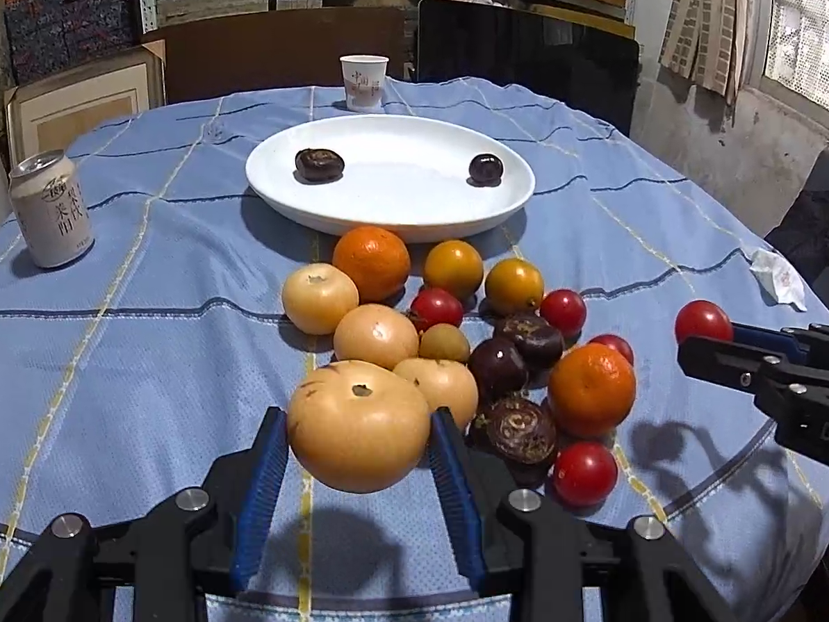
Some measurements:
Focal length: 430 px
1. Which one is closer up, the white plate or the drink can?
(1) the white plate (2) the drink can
2
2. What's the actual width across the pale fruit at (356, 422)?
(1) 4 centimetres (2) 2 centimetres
1
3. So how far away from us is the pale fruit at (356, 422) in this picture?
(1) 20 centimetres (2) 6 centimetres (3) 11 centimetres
3
